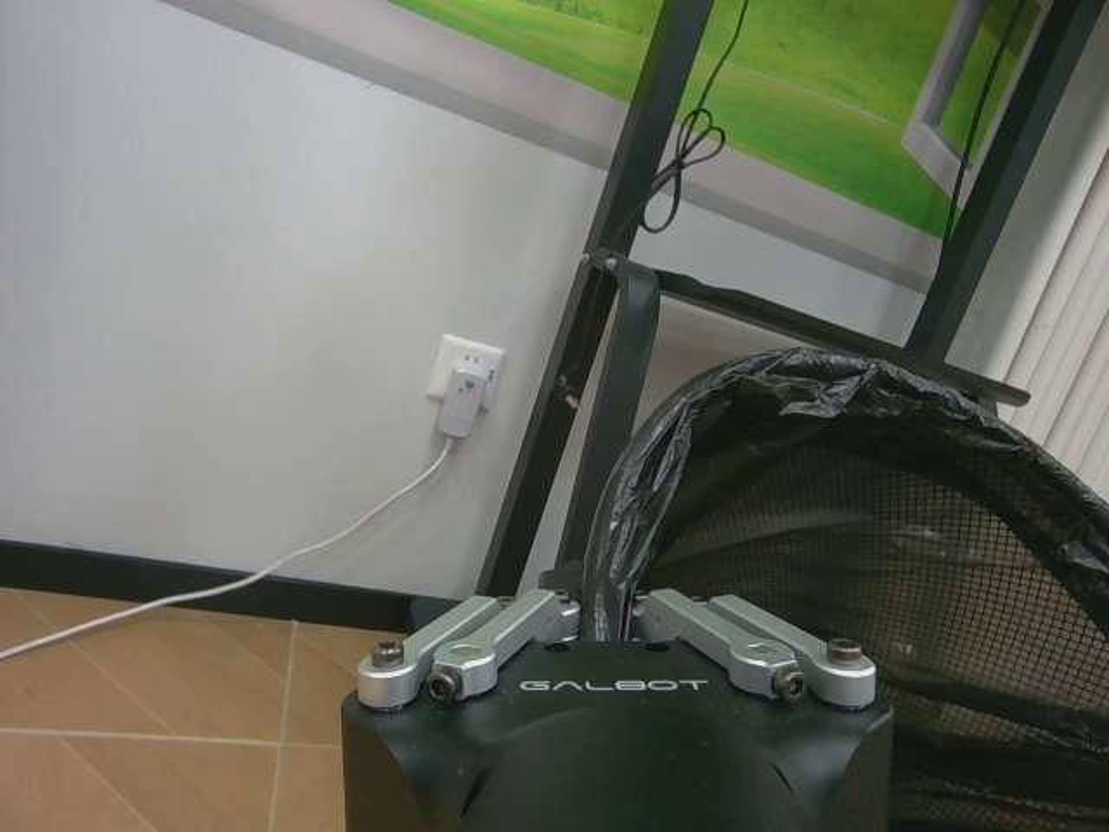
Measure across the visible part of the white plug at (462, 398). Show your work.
Actual span ≈ 9.3 cm
Edges: (453, 435), (471, 364)
Apparent span = √((471 - 453)² + (435 - 364)²) = 73 px
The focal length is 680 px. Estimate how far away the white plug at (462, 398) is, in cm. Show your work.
Depth = focal length · actual span / apparent span = 680 · 9.3 / 73 = 86.6 cm
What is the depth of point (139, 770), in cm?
63.6
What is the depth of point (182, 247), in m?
0.760
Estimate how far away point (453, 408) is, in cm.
86.9
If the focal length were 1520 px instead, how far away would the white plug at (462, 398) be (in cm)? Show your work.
Depth = focal length · actual span / apparent span = 1520 · 9.3 / 73 = 193.6 cm
